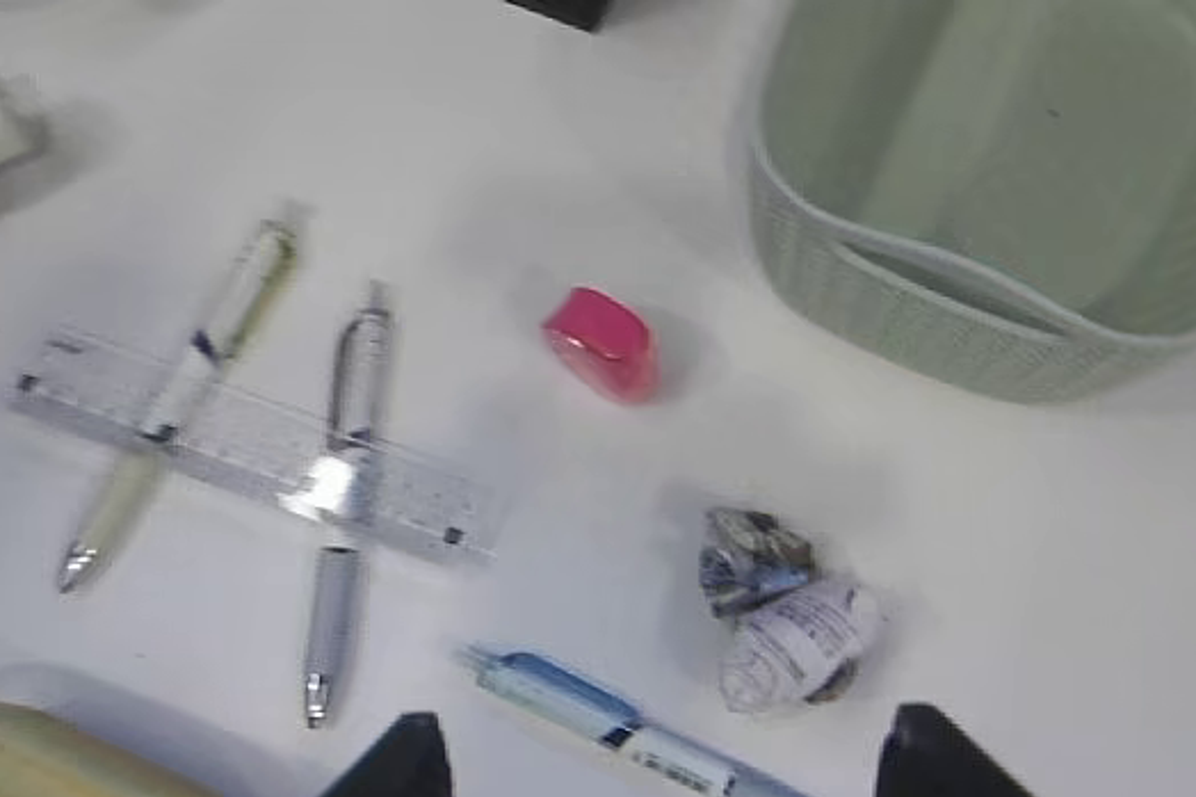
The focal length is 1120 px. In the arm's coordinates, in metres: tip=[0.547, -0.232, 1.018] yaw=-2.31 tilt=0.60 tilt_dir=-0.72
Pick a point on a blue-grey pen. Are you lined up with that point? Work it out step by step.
Blue-grey pen: pixel (663, 754)
Going straight down, the gripper lands at: (649, 711)
Gap right in the picture ≈ 0.004 m
Gap up in the picture ≈ -0.012 m
Picture right, in the arm's axes = (cos(yaw), sin(yaw)) = (cos(-2.31), sin(-2.31)) = (-0.674, -0.739)
Picture up, in the arm's axes = (-sin(yaw), cos(yaw)) = (0.739, -0.674)
Move = gap right * picture right + gap up * picture up = 0.004 * (-0.674, -0.739) + (-0.012) * (0.739, -0.674) = (-0.012, 0.005) m
New position = tip + move = (0.547, -0.232) + (-0.012, 0.005) = (0.535, -0.227) m
Length of the move = sqrt((-0.012)^2 + 0.005^2) = 0.013 m
Lined up (within 0.02 m)? 0.013 < 0.02, so yes
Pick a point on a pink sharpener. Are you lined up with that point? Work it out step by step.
Pink sharpener: pixel (599, 343)
Going straight down, the gripper lands at: (649, 711)
Gap right in the picture ≈ -0.015 m
Gap up in the picture ≈ 0.113 m
Picture right, in the arm's axes = (cos(yaw), sin(yaw)) = (cos(-2.31), sin(-2.31)) = (-0.674, -0.739)
Picture up, in the arm's axes = (-sin(yaw), cos(yaw)) = (0.739, -0.674)
Move = gap right * picture right + gap up * picture up = -0.015 * (-0.674, -0.739) + 0.113 * (0.739, -0.674) = (0.094, -0.065) m
New position = tip + move = (0.547, -0.232) + (0.094, -0.065) = (0.641, -0.297) m
Length of the move = sqrt(0.094^2 + (-0.065)^2) = 0.114 m
Lined up (within 0.02 m)? 0.114 >= 0.02, so no
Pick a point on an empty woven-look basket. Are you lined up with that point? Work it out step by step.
Empty woven-look basket: pixel (959, 298)
Going straight down, the gripper lands at: (649, 711)
Gap right in the picture ≈ 0.085 m
Gap up in the picture ≈ 0.111 m
Picture right, in the arm's axes = (cos(yaw), sin(yaw)) = (cos(-2.31), sin(-2.31)) = (-0.674, -0.739)
Picture up, in the arm's axes = (-sin(yaw), cos(yaw)) = (0.739, -0.674)
Move = gap right * picture right + gap up * picture up = 0.085 * (-0.674, -0.739) + 0.111 * (0.739, -0.674) = (0.025, -0.138) m
New position = tip + move = (0.547, -0.232) + (0.025, -0.138) = (0.572, -0.370) m
Length of the move = sqrt(0.025^2 + (-0.138)^2) = 0.140 m
Lined up (within 0.02 m)? 0.140 >= 0.02, so no
